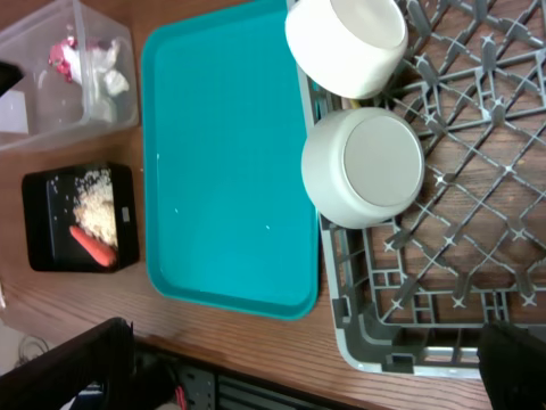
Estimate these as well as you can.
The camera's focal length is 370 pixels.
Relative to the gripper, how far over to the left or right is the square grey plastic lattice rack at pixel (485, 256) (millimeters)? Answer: 180 millimetres right
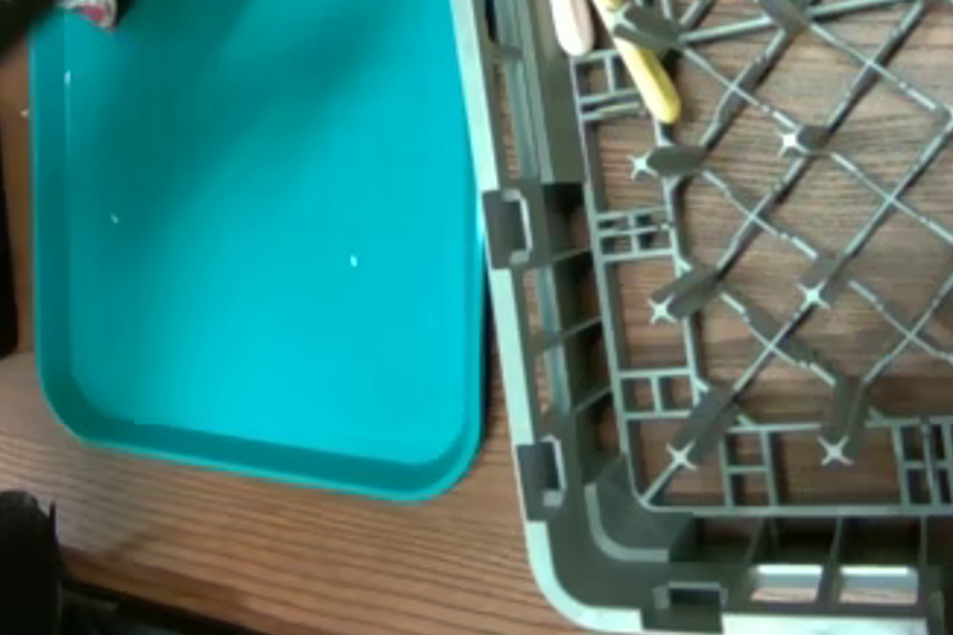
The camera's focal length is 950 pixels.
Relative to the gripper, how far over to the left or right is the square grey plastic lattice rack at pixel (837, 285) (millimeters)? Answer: 137 millimetres right
